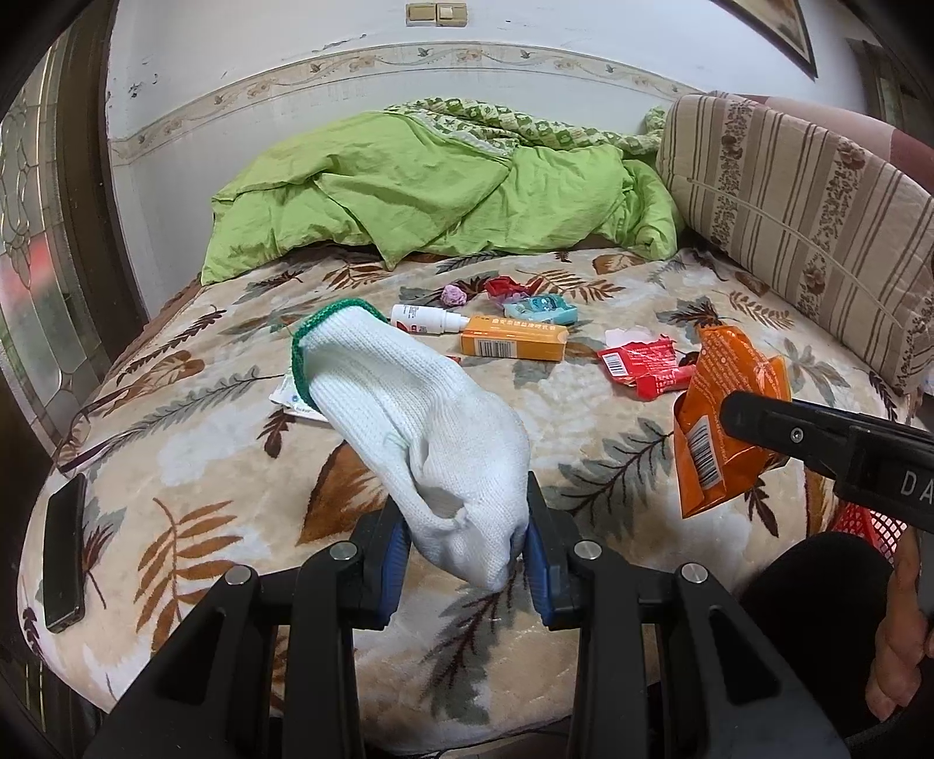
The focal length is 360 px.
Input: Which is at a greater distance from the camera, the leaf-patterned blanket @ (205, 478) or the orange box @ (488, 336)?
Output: The orange box.
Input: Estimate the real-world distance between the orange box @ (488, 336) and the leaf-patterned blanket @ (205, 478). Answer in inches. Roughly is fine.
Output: Approximately 11 inches.
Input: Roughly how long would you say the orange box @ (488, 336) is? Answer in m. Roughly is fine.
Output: Approximately 0.11 metres.
